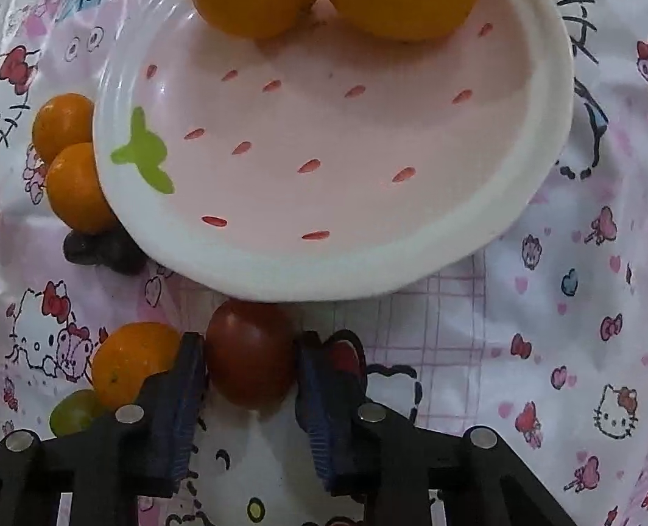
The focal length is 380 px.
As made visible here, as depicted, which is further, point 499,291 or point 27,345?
point 27,345

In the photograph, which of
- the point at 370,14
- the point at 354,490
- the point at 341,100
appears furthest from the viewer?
the point at 341,100

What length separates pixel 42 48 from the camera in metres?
0.181

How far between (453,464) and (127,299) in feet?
0.480

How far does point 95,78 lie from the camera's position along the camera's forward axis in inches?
6.60

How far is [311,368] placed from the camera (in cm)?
10.1

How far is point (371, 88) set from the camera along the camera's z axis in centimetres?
13.6

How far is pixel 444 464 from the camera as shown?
0.069 meters

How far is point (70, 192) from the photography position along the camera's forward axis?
0.128 meters

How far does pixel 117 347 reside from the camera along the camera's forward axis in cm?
12.0

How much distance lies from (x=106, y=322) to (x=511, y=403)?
17.1 cm

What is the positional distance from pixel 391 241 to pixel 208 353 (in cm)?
6.7

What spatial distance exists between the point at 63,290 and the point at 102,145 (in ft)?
0.270

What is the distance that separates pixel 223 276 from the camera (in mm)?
110

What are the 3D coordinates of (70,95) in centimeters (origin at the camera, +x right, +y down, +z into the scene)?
(-12.8, -8.9, 14.9)

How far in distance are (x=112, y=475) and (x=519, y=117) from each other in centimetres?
14.1

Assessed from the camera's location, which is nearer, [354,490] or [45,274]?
[354,490]

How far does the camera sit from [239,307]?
0.381 ft

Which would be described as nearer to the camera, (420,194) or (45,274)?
(420,194)

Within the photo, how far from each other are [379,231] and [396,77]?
65mm

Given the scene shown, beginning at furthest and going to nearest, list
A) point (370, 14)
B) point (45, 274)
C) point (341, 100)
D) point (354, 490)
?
1. point (45, 274)
2. point (341, 100)
3. point (370, 14)
4. point (354, 490)

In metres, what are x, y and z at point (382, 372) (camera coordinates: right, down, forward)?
(0.020, 0.035, 0.118)

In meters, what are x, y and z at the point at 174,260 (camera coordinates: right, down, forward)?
(-0.048, -0.001, 0.115)
